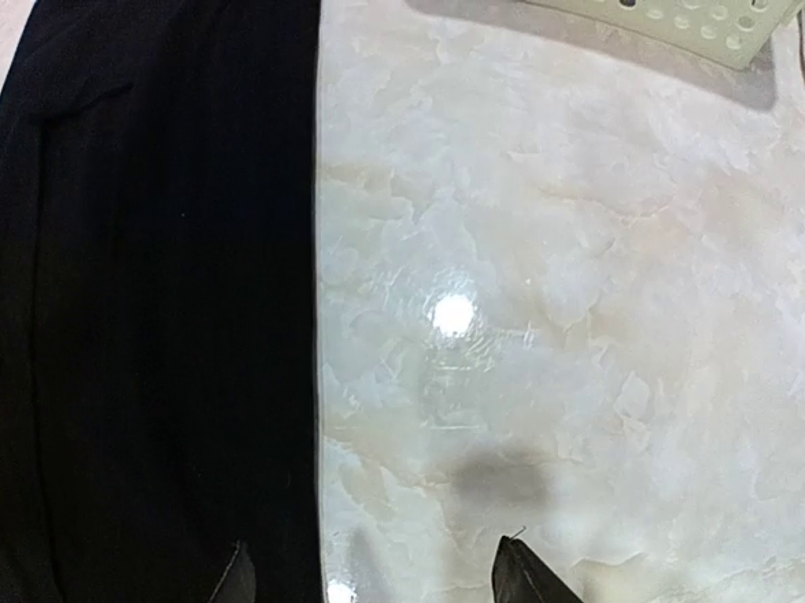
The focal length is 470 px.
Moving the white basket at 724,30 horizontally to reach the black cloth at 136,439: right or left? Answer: left
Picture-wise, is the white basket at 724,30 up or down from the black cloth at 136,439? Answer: up
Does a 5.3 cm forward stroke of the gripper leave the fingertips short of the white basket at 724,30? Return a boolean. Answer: true
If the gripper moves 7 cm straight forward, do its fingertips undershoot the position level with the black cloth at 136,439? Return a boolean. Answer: true
